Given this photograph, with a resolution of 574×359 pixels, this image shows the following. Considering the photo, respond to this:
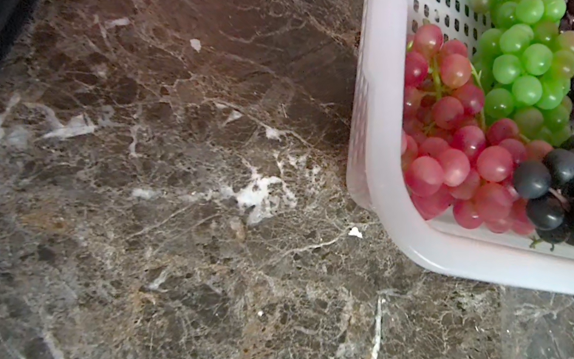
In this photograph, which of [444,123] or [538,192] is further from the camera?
[444,123]

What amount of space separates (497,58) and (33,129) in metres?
0.26

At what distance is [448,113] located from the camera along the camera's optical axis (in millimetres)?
230

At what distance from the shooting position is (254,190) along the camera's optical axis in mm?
232

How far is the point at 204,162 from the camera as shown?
0.23 metres

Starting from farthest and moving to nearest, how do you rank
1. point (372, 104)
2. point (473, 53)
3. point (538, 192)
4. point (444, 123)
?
point (473, 53) > point (444, 123) > point (538, 192) > point (372, 104)

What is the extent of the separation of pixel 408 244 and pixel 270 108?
13.1 centimetres

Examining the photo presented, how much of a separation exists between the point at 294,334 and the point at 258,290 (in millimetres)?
30

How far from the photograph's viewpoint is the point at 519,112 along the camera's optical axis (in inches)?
9.50

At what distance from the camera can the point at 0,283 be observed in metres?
0.20

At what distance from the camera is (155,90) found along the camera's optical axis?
22.6cm

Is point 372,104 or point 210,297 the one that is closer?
point 372,104

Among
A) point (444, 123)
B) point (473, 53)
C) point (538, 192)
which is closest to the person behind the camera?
point (538, 192)

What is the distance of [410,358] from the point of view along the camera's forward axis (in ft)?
0.80

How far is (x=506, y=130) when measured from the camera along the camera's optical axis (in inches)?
8.90

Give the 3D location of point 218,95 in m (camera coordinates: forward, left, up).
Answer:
(0.235, 0.035, 0.044)

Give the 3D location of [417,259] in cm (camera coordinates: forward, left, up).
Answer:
(14.1, -4.7, -2.7)

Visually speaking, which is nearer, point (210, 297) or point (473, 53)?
point (210, 297)

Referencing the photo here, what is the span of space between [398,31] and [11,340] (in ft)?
0.64

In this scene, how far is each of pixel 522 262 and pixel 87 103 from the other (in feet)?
0.69

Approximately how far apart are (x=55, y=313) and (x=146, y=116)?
0.301 feet

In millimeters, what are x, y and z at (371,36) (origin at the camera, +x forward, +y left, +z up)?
(149, -32, 50)

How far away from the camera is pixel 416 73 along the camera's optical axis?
0.776ft
